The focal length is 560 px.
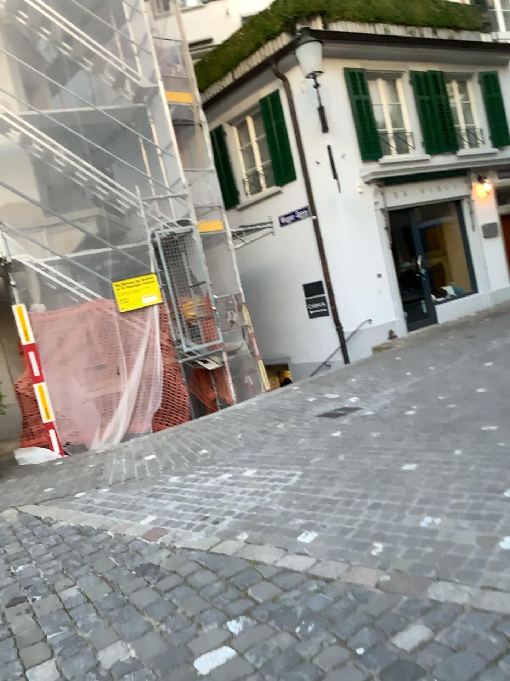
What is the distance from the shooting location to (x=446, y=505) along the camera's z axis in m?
3.16

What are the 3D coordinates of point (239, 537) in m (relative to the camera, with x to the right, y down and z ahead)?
(-0.09, 1.23, 3.39)

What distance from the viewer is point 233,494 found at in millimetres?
4152

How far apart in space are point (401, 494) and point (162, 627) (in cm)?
162

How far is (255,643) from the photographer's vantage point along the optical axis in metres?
2.32

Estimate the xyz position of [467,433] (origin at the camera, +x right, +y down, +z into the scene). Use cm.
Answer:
(164, 77, 433)

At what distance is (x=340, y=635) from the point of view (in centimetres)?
225

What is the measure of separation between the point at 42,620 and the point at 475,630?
2087 millimetres

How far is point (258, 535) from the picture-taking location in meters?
3.37

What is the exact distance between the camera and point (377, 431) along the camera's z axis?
4.91 m

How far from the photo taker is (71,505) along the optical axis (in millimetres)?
4824

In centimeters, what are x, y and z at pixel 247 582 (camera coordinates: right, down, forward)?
(-3, 125, 284)

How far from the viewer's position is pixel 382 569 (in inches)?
105

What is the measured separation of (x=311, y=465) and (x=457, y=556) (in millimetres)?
1850

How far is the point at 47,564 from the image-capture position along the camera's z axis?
3643 mm
